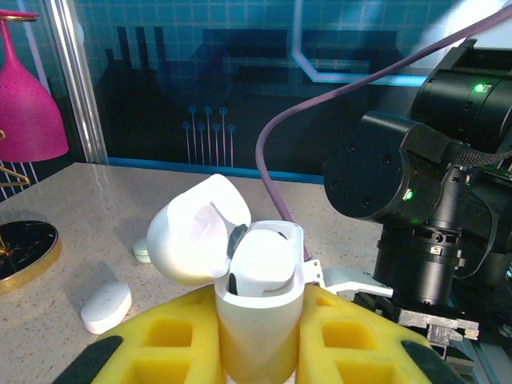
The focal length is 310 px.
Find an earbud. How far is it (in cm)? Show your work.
Location: (262, 267)
Opposite edges: (231, 262), (294, 262)
Apparent span = 294 - 231 = 63 px
Real span: about 1.5 cm
Depth = focal length * real span / apparent span = 310 * 1.5 / 63 = 7.4 cm
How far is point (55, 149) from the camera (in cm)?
40.6
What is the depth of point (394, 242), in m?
0.24
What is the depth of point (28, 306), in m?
0.36
